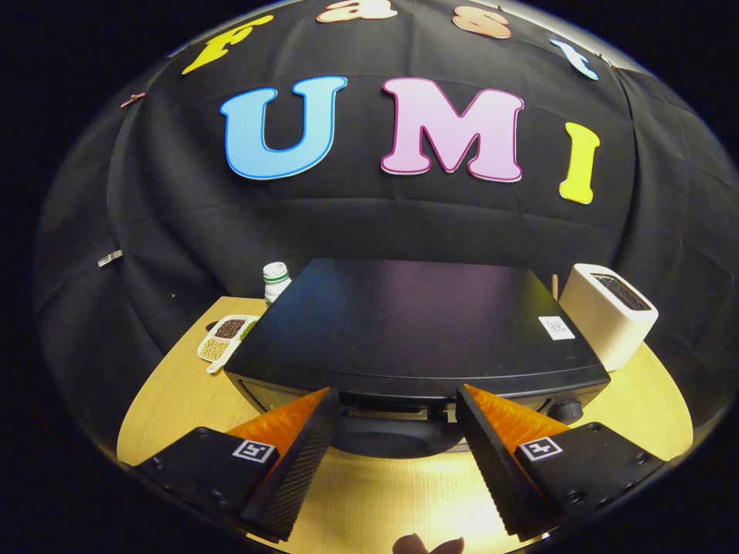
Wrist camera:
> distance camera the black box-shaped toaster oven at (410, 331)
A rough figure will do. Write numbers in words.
two hundred one millimetres
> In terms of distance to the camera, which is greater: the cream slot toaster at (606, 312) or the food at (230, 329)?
the food
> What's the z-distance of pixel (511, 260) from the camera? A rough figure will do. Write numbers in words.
six hundred sixty millimetres
